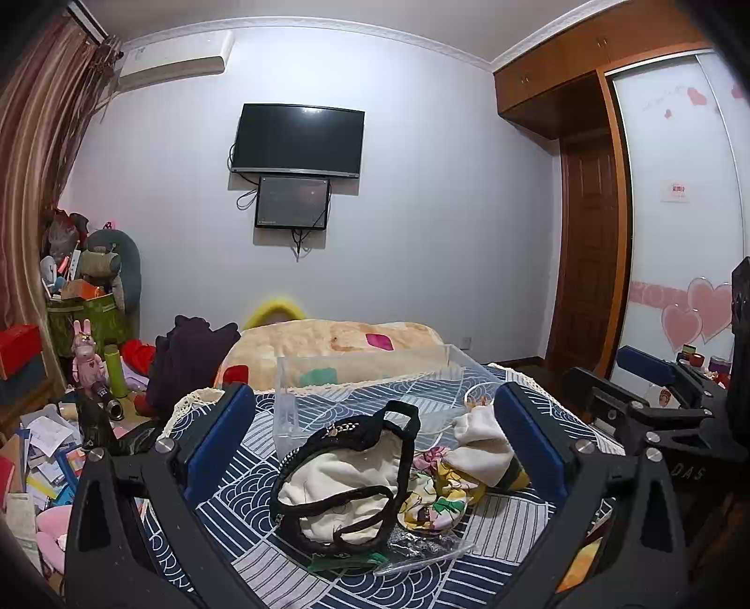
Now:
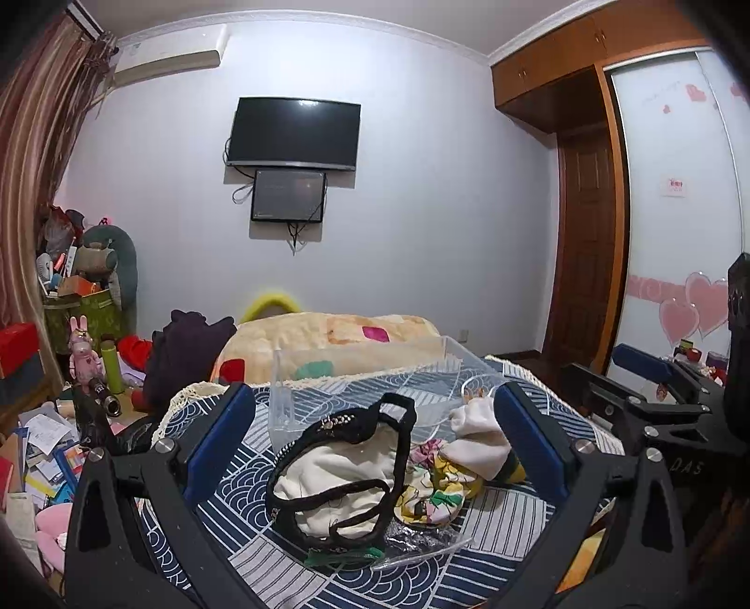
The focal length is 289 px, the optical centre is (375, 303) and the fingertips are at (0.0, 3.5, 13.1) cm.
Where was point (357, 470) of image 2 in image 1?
[361, 477]
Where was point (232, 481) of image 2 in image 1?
[236, 487]
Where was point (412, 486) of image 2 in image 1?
[415, 492]
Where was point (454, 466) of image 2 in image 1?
[457, 473]
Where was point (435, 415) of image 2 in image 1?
[438, 423]
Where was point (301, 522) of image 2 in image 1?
[305, 527]
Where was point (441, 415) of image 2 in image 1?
[445, 423]
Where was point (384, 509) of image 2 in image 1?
[388, 515]
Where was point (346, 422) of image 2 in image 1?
[351, 429]
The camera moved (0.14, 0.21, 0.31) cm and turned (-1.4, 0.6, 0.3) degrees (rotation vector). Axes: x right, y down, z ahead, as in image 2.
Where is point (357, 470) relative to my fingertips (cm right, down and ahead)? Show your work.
In image 1: (361, 477)
Lens distortion: too large to triangulate
Estimated depth ≈ 18.8 cm
Right of the camera ≈ -1.3 cm
Down from the camera ≈ 12.5 cm
Offset = (right, down, depth) − fingertips = (-1.3, 12.5, 18.8) − (0.0, 3.5, 13.1) = (-1.3, 9.0, 5.7) cm
Would closing now pinch that exact spot? no
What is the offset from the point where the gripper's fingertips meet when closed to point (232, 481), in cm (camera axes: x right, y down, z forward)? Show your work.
In image 1: (236, 487)
Lens distortion: too large to triangulate
Estimated depth ≈ 22.3 cm
Right of the camera ≈ -14.5 cm
Down from the camera ≈ 18.1 cm
Offset = (right, down, depth) − fingertips = (-14.5, 18.1, 22.3) − (0.0, 3.5, 13.1) = (-14.5, 14.6, 9.2) cm
Would closing now pinch that exact spot? no
